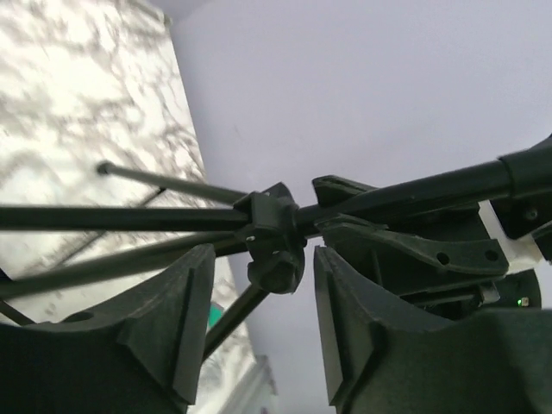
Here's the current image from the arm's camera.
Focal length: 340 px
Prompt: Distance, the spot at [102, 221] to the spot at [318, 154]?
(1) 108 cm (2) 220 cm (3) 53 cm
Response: (3) 53 cm

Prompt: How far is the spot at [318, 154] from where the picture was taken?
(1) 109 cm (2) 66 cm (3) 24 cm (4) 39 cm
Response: (2) 66 cm

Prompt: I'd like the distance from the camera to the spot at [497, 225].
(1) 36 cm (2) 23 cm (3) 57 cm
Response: (2) 23 cm

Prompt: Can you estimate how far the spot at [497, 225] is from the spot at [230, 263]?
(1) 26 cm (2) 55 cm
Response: (2) 55 cm

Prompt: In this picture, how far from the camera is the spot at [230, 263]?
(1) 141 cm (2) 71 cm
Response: (2) 71 cm

